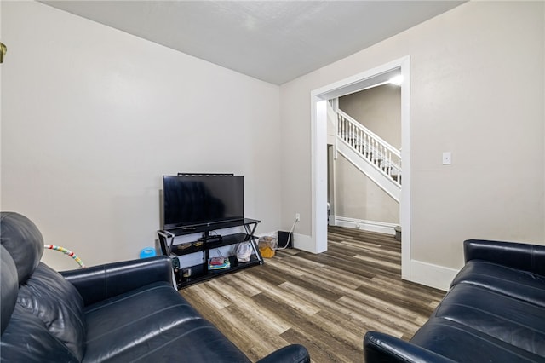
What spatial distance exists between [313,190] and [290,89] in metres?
1.72

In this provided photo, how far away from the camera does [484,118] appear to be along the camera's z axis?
79.4 inches

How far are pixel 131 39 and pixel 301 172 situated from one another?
269cm

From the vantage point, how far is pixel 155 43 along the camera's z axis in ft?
8.59

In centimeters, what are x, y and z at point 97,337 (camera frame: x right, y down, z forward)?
(-77, 68, 99)

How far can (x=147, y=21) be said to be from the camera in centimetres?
227

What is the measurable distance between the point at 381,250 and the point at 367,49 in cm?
279

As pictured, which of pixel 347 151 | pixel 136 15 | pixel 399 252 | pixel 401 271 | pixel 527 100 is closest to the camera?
pixel 527 100

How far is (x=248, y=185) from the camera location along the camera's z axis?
11.4 feet

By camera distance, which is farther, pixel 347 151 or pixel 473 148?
pixel 347 151

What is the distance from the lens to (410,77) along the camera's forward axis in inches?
95.6

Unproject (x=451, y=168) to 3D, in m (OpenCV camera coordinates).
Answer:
(1.74, -0.13, 2.20)

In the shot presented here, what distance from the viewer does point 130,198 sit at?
2455mm

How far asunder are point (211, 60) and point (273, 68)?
0.87m

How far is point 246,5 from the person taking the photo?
6.73 ft

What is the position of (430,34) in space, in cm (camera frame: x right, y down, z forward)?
(160, -149, 229)

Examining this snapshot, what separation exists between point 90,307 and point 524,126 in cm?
332

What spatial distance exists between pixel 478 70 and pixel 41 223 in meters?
4.12

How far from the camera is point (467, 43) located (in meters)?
2.09

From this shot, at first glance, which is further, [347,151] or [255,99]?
[347,151]

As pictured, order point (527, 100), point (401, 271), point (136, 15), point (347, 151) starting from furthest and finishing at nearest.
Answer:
point (347, 151) → point (401, 271) → point (136, 15) → point (527, 100)

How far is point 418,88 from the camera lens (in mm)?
2385
